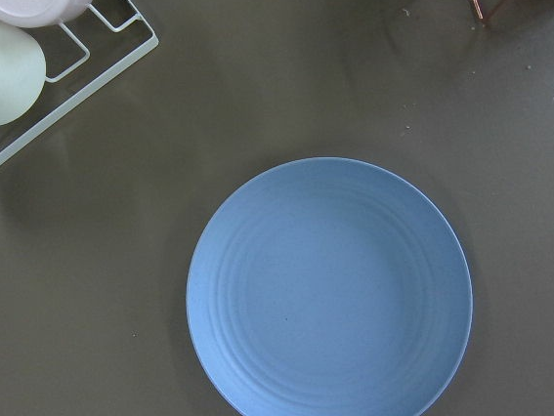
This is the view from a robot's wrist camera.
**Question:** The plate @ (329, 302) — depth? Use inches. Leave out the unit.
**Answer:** 15.1

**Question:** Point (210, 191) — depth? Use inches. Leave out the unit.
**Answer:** 15.7

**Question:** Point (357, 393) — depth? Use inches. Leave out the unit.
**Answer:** 14.6

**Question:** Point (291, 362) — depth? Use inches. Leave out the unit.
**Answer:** 14.8

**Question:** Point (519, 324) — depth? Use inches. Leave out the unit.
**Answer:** 15.1

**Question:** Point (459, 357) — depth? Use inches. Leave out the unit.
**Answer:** 14.1

